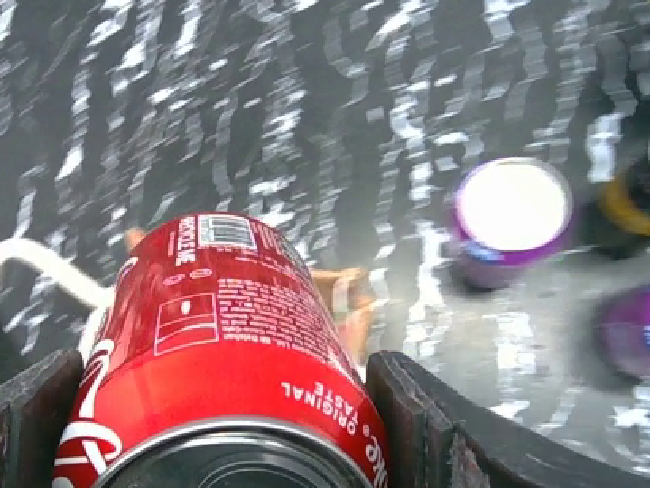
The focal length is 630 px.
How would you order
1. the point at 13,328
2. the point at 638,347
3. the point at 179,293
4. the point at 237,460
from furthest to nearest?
the point at 13,328, the point at 638,347, the point at 179,293, the point at 237,460

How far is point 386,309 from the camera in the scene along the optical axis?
474mm

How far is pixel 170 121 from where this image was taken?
0.533m

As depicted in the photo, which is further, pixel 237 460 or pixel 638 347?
pixel 638 347

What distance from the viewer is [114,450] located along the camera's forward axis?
0.094 metres

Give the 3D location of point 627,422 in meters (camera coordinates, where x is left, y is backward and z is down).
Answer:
(-0.205, -0.436, 0.122)

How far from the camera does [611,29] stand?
49.7 cm

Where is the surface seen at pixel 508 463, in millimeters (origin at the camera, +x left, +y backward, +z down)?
(-24, -82, 29)

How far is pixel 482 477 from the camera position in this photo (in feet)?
0.284

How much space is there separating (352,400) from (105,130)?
0.488m

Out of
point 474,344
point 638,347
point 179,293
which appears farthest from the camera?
point 474,344

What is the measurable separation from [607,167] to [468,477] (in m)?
0.433

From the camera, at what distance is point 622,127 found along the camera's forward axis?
1.575ft

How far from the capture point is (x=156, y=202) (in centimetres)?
51.8

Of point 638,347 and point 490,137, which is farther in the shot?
point 490,137

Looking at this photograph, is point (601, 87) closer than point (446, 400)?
No

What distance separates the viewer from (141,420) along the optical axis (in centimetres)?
9.6

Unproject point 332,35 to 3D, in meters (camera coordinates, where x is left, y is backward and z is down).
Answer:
(-0.005, -0.528, -0.170)

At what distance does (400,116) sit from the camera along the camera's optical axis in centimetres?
50.5

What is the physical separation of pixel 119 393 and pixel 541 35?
484 mm

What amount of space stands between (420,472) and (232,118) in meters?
0.453

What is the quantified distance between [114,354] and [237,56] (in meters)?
0.460

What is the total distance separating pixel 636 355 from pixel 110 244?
397mm
